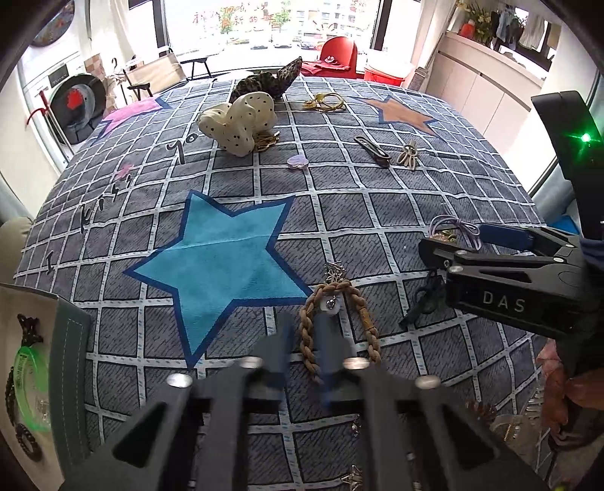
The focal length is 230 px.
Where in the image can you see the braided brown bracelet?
[341,321]

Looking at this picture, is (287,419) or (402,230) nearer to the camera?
(287,419)

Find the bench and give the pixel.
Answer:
(158, 75)

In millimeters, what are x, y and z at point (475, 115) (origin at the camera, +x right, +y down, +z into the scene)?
(1157, -970, 1035)

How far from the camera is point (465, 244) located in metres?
0.17

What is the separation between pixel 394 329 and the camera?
0.425ft

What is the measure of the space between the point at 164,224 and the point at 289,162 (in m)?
0.12

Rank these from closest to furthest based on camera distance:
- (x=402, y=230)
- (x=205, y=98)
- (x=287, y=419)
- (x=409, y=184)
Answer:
1. (x=287, y=419)
2. (x=402, y=230)
3. (x=409, y=184)
4. (x=205, y=98)

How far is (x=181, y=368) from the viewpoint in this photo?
10.9cm

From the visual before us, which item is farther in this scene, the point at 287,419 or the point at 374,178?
the point at 374,178

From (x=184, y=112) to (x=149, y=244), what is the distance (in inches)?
9.49

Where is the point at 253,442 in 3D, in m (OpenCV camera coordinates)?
(-0.027, 0.097, 0.092)

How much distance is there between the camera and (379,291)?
141mm

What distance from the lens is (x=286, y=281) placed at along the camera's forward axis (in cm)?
14.0

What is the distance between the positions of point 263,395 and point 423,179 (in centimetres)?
22.9

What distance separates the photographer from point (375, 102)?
300 mm

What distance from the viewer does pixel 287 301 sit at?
0.13 meters

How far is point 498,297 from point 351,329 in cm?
8.2

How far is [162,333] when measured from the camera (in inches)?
4.63
